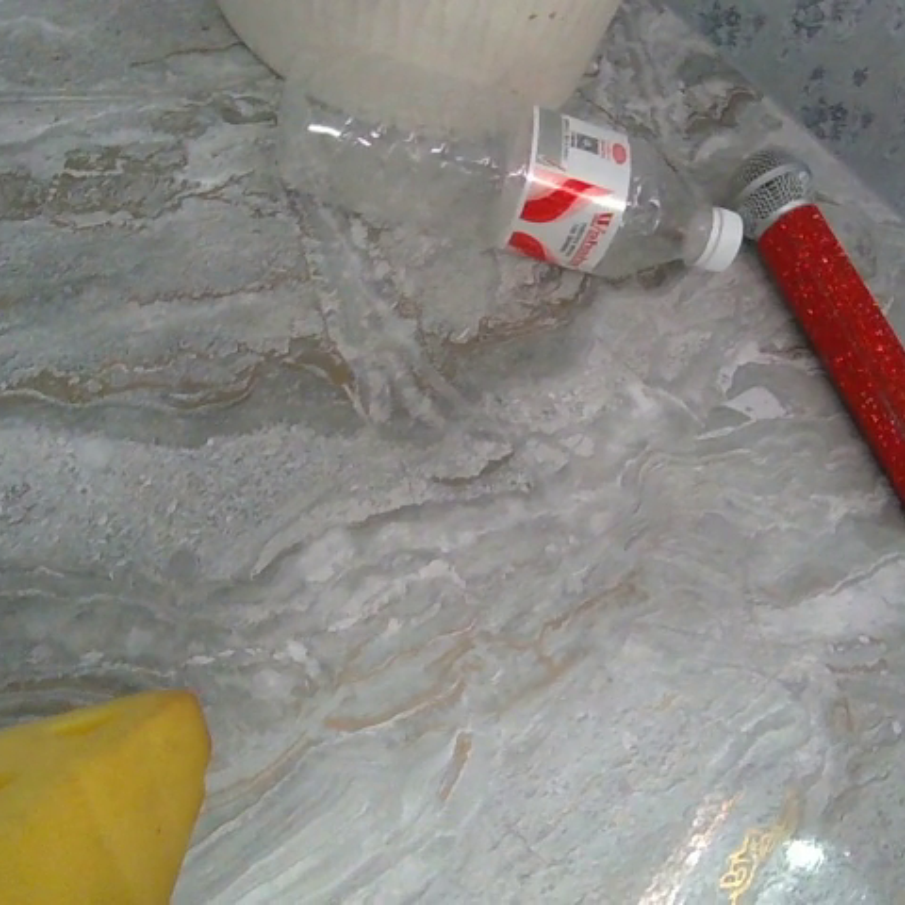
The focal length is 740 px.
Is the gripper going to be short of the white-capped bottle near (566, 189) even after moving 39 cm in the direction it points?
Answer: No.
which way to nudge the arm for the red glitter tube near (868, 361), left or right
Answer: The side of the gripper that the red glitter tube near (868, 361) is on is the right.
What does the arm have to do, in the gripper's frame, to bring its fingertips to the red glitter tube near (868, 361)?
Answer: The fingertips will meet the red glitter tube near (868, 361) after a gripper-frame move of 16.1 cm right, 5.3 cm down and 30.7 cm forward.
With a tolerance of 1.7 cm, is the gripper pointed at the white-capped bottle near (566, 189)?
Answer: No.
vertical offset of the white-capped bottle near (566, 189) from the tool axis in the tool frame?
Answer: In gripper coordinates, the vertical correction needed to align with the white-capped bottle near (566, 189) is 3.5 cm up.
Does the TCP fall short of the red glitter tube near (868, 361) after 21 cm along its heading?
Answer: Yes.
